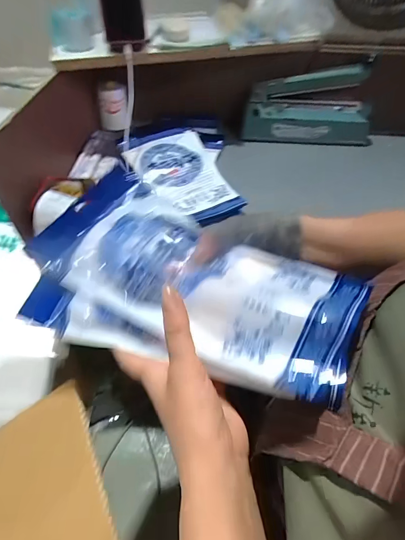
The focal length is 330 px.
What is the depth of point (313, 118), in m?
0.73
